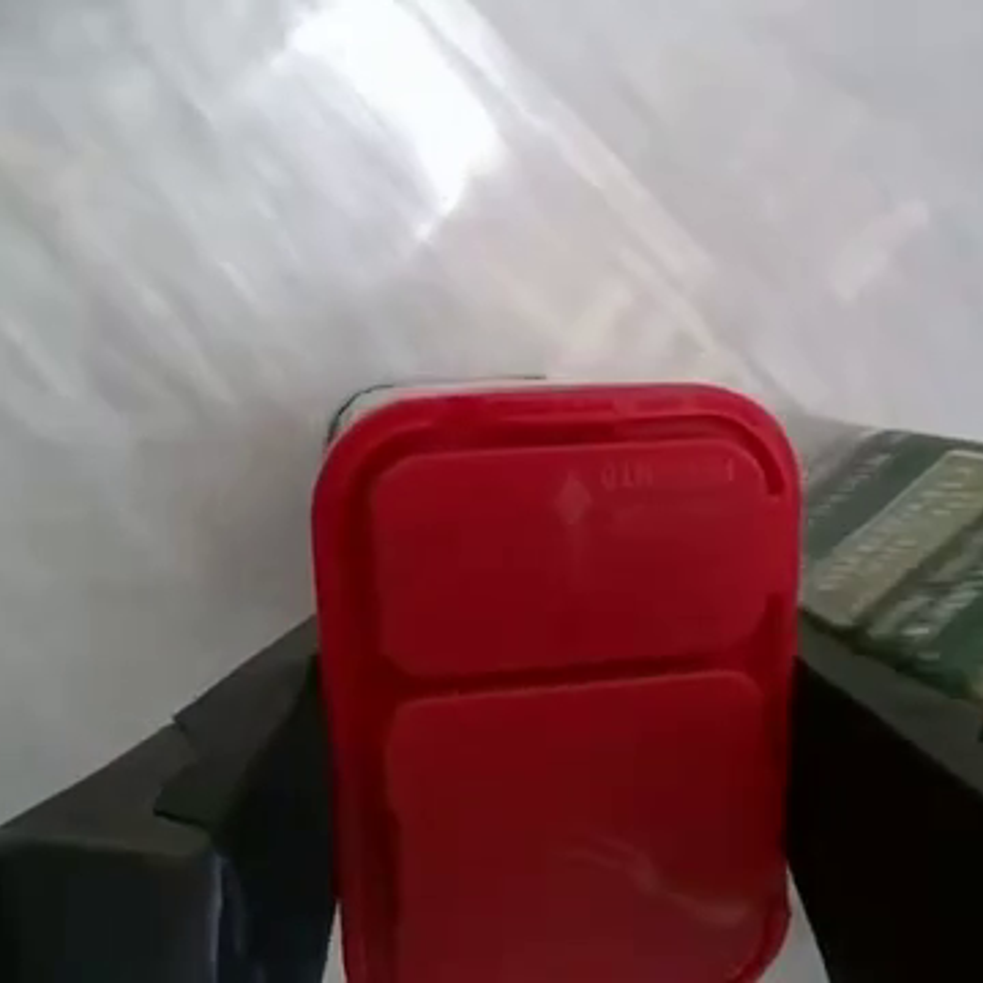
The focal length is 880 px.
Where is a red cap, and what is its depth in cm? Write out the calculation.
Pixel: (558, 522)
Endpoints: (323, 684), (787, 684)
Size in the image = 787 - 323 = 464 px
True size ≈ 4.5 cm
Distance from the camera = focal length * true size / size in the image = 880 * 4.5 / 464 = 8.5 cm
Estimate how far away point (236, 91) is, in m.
0.151
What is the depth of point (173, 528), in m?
0.162
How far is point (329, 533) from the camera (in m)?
0.080
